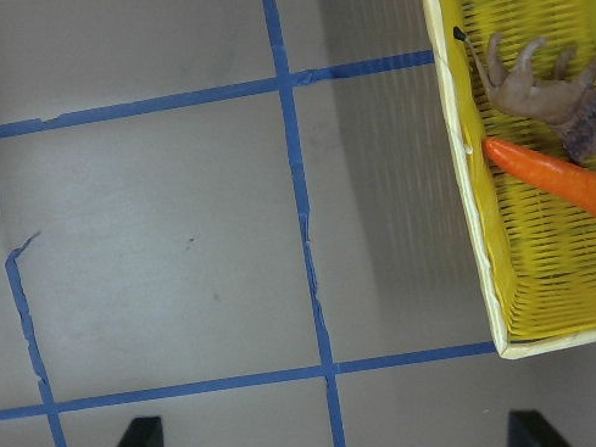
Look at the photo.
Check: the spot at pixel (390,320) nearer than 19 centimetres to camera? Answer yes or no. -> No
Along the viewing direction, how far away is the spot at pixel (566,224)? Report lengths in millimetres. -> 431 millimetres
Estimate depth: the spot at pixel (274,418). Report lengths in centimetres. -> 48.3 centimetres
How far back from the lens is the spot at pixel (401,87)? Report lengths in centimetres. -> 41.9 centimetres
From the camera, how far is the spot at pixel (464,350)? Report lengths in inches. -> 18.3 inches
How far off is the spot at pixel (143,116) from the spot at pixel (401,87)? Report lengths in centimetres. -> 19.5 centimetres
